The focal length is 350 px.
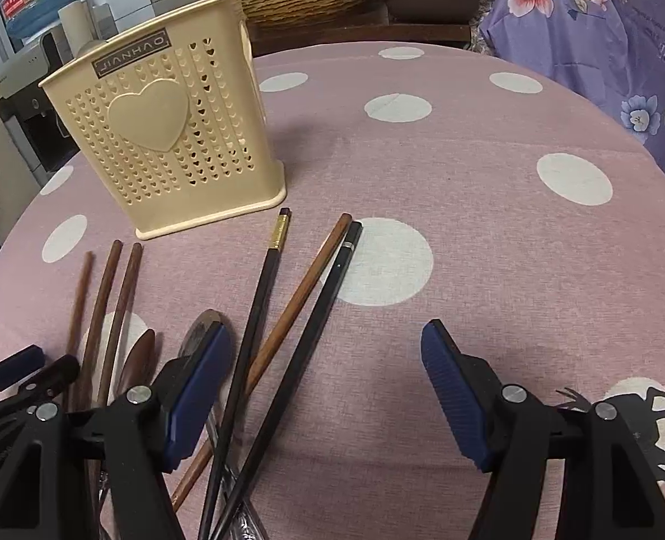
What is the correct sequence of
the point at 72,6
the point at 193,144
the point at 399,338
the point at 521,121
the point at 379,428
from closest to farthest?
the point at 379,428 < the point at 399,338 < the point at 193,144 < the point at 521,121 < the point at 72,6

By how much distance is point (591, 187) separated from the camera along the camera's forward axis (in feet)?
0.70

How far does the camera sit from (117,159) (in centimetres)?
19.5

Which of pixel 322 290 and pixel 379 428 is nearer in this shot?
pixel 379 428

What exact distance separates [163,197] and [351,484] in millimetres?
223

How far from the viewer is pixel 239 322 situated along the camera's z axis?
194mm

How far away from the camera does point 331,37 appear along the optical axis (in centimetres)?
61.9

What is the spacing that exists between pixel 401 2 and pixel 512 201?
0.58 m

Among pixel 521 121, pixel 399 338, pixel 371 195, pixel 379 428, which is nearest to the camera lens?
pixel 379 428

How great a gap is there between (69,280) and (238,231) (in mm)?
170

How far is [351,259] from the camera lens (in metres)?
0.21

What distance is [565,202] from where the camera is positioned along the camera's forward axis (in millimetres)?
208

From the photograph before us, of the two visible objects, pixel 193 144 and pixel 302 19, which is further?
pixel 302 19

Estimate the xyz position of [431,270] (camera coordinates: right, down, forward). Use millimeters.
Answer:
(58, 1, 195)

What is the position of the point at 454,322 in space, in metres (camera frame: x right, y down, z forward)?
(0.064, 0.028, 0.172)

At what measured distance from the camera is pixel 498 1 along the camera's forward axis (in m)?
0.50

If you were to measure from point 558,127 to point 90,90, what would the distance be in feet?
1.30

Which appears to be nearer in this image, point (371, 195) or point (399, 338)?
point (399, 338)

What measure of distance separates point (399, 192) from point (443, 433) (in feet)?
0.54

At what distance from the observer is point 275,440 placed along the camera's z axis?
0.15 m

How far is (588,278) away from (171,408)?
0.22 metres

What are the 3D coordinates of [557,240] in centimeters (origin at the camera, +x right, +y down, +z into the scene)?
(14.7, -1.5, 19.0)

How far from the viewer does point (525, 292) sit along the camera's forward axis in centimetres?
17.3
